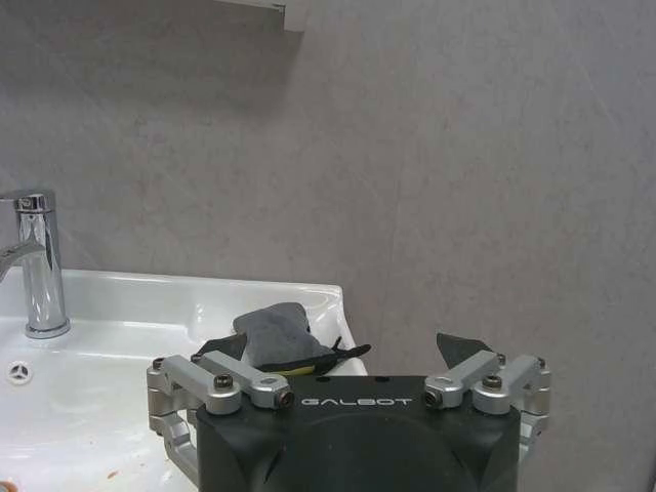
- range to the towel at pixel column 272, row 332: 19.5 inches
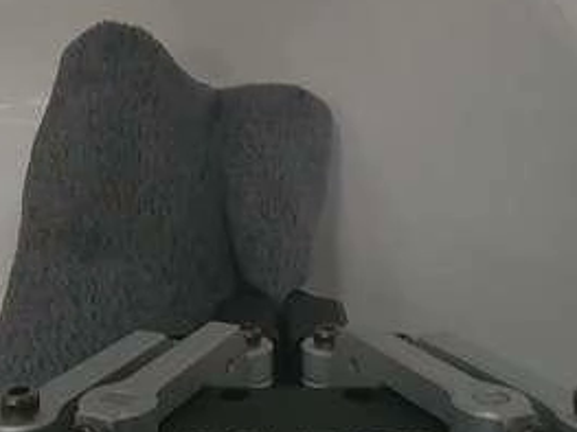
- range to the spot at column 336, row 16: 10.1 inches
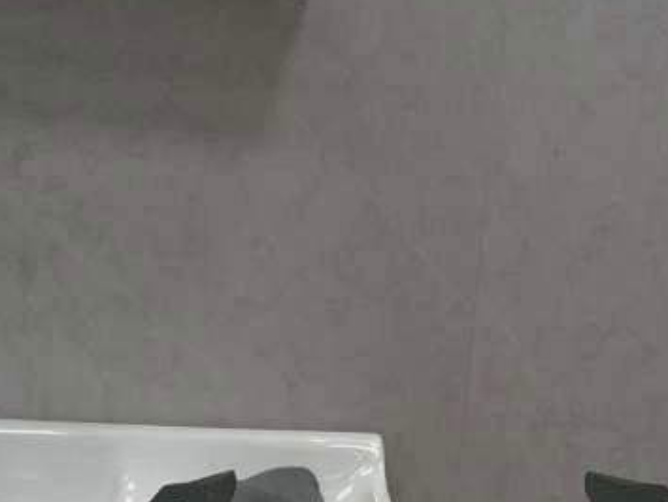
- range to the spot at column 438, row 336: 25.5 inches
